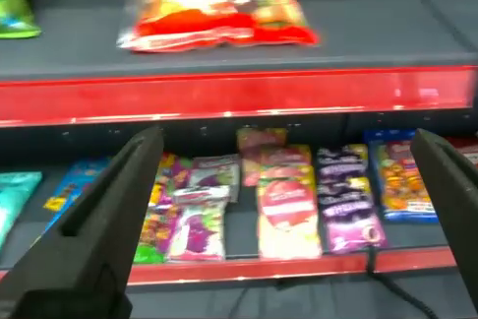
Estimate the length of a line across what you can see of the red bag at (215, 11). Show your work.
Physical size ≈ 15.6 cm
Opposite edges: (139, 11), (302, 11)
Size in pixels = 302 − 139 = 163 px
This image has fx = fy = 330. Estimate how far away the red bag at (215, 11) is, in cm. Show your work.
Distance from the camera = focal length × physical size / size in pixels = 330 × 15.6 / 163 = 31.6 cm
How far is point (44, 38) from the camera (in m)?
0.33
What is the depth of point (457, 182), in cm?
9.8
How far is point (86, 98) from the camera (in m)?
0.29
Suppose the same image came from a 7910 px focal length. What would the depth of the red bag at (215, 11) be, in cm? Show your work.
Distance from the camera = focal length × physical size / size in pixels = 7910 × 15.6 / 163 = 757.0 cm
